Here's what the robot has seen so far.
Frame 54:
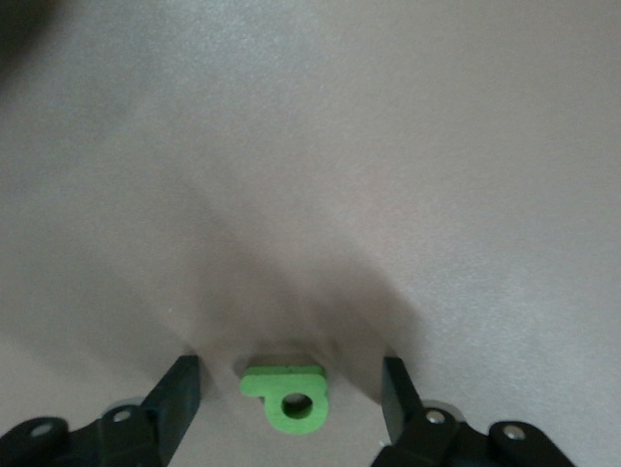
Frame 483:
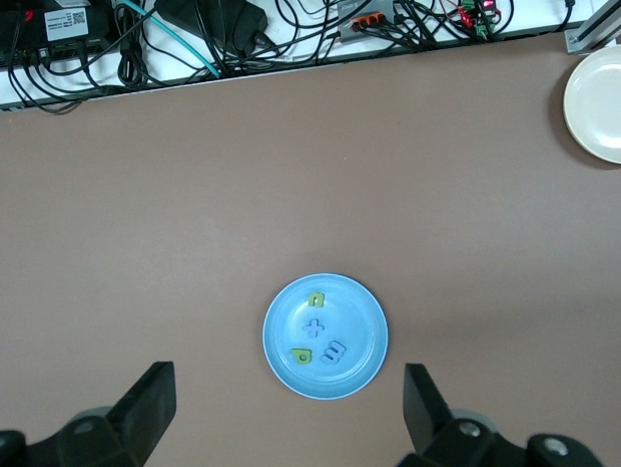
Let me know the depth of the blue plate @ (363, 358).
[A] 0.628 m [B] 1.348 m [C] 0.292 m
[A] 0.628 m
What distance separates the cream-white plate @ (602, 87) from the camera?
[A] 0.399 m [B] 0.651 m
[B] 0.651 m
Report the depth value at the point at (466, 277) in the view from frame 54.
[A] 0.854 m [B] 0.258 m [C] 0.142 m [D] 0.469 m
[C] 0.142 m
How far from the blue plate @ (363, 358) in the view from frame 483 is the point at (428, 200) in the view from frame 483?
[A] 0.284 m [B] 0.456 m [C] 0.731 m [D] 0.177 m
[A] 0.284 m
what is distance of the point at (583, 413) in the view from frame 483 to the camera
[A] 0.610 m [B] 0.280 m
[A] 0.610 m
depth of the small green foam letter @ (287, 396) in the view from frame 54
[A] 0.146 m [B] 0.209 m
[A] 0.146 m
